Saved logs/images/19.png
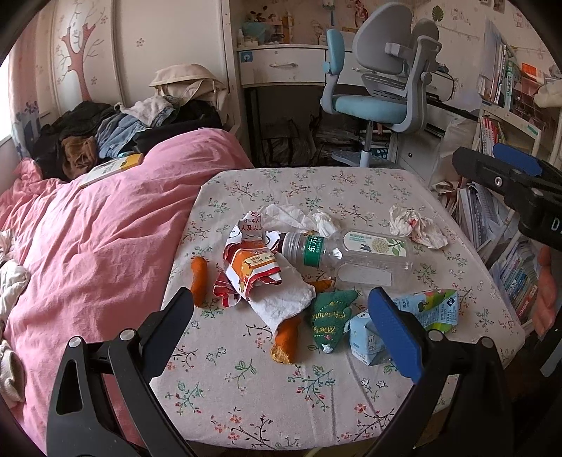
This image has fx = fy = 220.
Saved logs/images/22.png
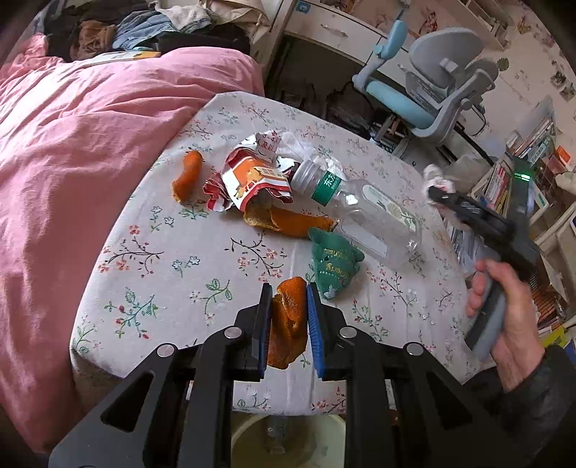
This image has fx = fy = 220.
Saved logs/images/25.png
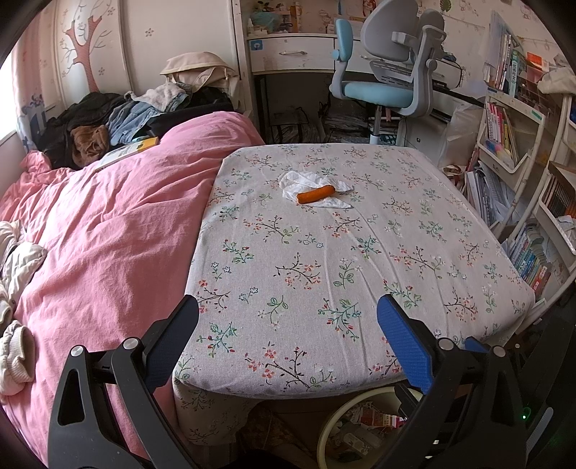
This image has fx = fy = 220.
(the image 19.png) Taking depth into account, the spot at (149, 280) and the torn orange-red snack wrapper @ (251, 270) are 15 cm apart.
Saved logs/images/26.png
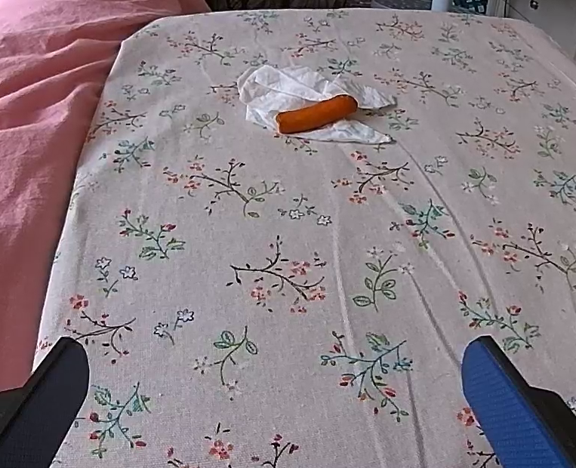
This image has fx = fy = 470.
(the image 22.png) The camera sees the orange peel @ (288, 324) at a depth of 10 cm.
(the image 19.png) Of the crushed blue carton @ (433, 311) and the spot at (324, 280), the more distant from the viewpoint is the spot at (324, 280).
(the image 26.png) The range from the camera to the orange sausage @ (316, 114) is 34 cm.
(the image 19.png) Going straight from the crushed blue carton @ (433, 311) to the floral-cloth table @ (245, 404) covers 21 cm.
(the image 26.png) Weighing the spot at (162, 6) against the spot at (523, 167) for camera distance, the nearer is the spot at (523, 167).
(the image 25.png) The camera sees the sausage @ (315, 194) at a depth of 34 cm.
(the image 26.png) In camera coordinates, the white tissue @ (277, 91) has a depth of 36 cm.
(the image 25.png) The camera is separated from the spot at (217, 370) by 17 cm.
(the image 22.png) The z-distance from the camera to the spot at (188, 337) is 13 cm.
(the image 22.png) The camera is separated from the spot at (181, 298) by 15 cm.
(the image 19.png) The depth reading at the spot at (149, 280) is 25 cm.
